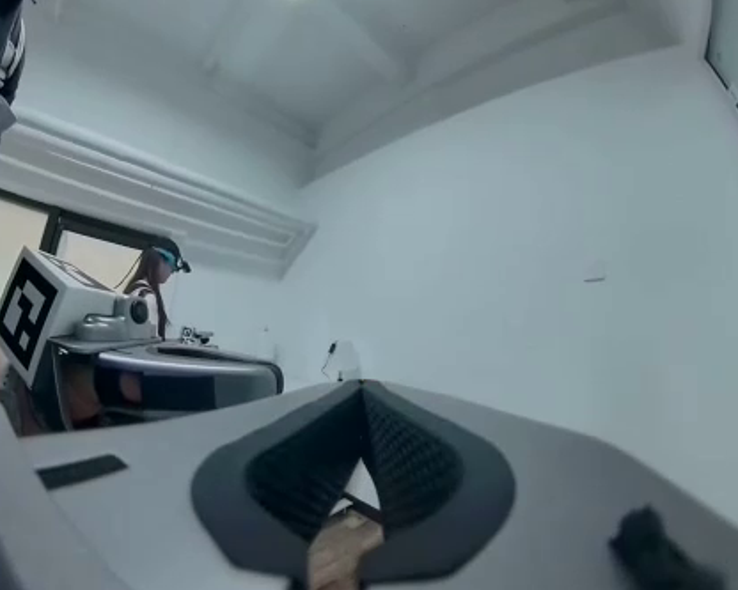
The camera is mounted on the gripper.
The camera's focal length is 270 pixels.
Where along the depth axis is the point at (126,110), counting from the camera?
Options: 1.34 metres | 0.40 metres | 0.73 metres
Answer:
1.34 metres
Is distance camera to the point at (295,286) smaller than 1.4 metres?
Options: No | Yes
Answer:
No
distance from camera to the point at (410,323)?
Options: 2.41 metres | 1.59 metres
Answer:
1.59 metres
Report the depth value at the point at (311,213).
Options: 3.68 metres | 8.54 metres | 2.41 metres | 5.61 metres
Answer:
2.41 metres
